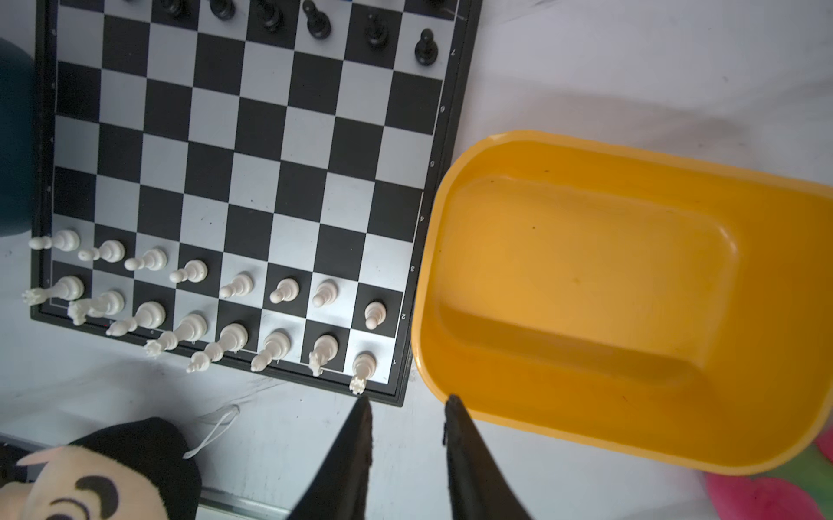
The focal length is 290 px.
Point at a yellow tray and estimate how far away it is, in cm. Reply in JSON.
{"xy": [623, 309], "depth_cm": 22.8}
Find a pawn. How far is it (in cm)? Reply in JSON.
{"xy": [65, 241], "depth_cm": 22.4}
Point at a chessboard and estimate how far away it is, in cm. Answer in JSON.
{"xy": [247, 143], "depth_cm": 21.4}
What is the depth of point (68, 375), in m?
0.270
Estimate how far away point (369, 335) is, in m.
0.225
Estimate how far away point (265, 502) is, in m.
0.273
